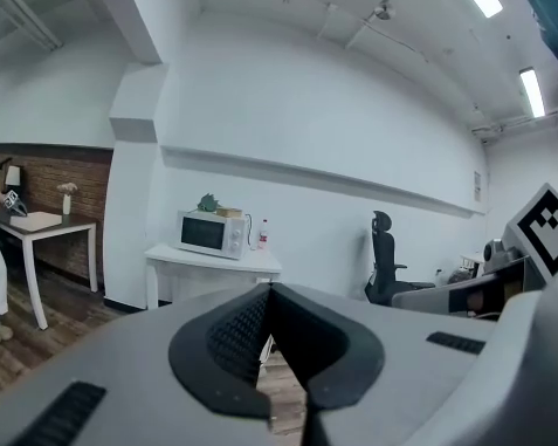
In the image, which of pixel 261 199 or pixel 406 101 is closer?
pixel 261 199

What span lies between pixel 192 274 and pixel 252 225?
711 mm

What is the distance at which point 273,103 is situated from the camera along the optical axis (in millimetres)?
1328

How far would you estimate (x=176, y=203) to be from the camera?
1.38 m

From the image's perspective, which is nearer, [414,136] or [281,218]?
[281,218]

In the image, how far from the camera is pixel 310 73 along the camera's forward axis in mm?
1373

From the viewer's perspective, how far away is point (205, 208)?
1.14 meters

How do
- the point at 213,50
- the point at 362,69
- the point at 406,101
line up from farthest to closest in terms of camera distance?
the point at 406,101, the point at 362,69, the point at 213,50

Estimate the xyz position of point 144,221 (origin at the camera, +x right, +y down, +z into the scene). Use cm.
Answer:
(-105.0, 1.7, 117.4)

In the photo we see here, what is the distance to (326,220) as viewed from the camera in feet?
5.66

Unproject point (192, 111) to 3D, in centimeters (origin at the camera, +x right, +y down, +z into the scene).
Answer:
(-71.6, -91.0, 118.2)

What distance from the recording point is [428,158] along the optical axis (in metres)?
1.85

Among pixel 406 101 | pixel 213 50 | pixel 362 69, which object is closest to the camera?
pixel 213 50

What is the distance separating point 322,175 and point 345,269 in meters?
1.04

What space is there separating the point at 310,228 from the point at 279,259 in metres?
0.41

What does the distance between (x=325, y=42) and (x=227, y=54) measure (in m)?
1.16

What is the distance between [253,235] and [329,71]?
6.071 feet

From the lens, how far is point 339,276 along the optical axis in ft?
6.06

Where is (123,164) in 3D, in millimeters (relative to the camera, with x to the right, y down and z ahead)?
(-1262, -441, 1076)

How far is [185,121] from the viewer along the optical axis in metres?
1.18

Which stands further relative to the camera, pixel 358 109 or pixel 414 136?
pixel 414 136

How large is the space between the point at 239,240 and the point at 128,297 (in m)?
1.22

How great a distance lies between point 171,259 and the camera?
2.906 ft
